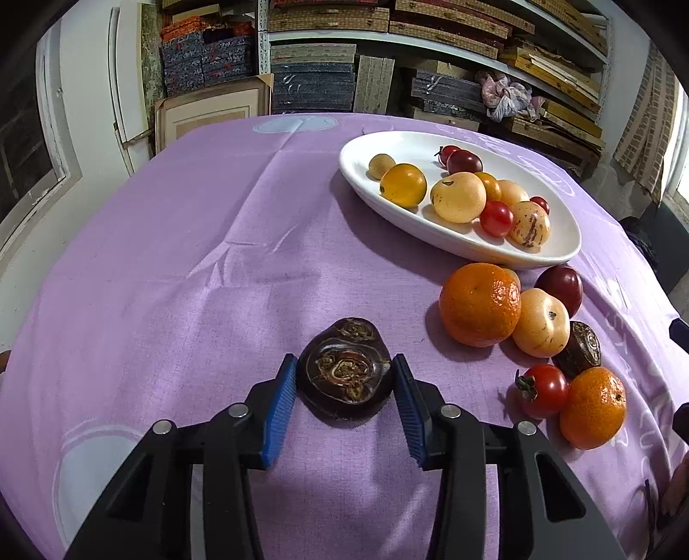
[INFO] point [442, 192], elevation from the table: 3.6 cm
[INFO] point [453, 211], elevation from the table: 2.7 cm
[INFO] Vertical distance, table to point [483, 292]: 3.7 cm
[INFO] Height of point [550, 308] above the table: 3.0 cm
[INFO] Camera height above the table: 12.5 cm
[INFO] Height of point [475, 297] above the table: 3.5 cm
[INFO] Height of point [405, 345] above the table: 0.0 cm
